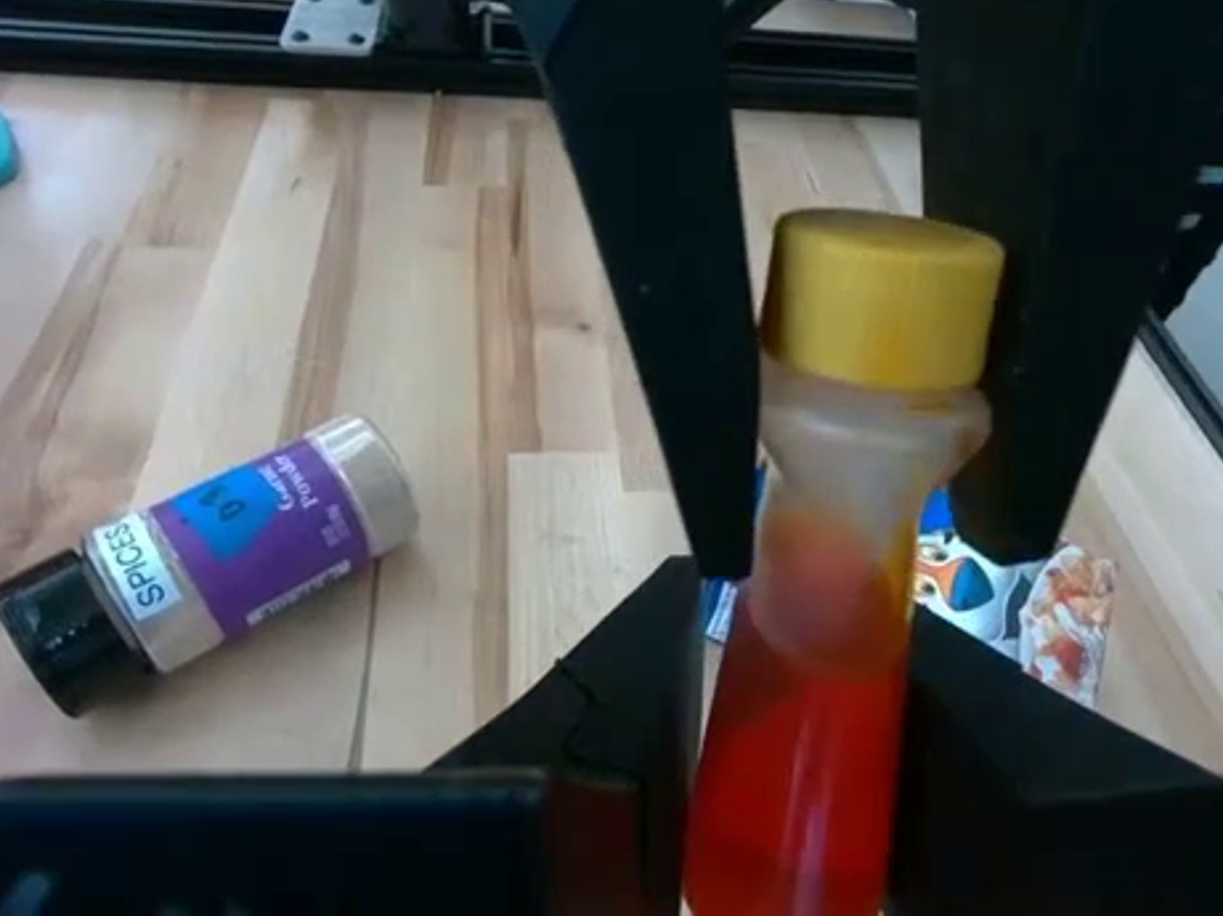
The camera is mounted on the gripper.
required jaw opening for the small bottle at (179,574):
1.7 inches
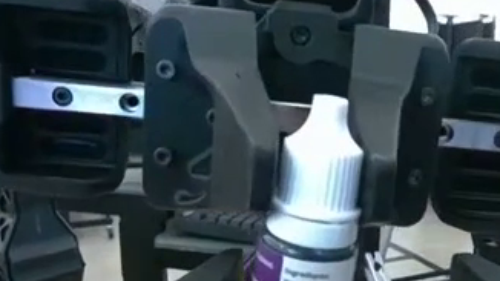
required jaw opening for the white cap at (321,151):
0.5 inches
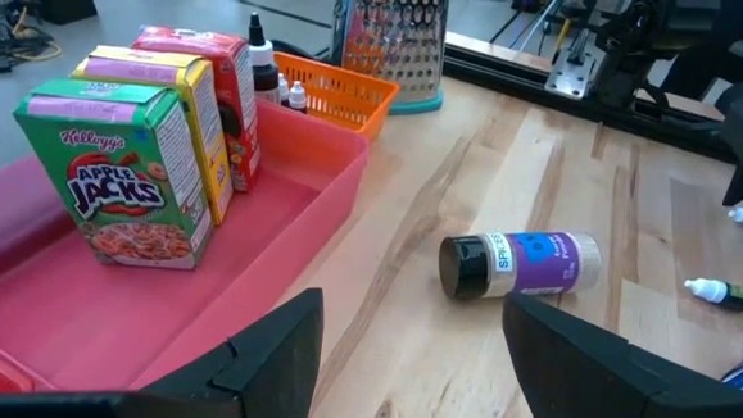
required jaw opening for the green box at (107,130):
3.6 inches
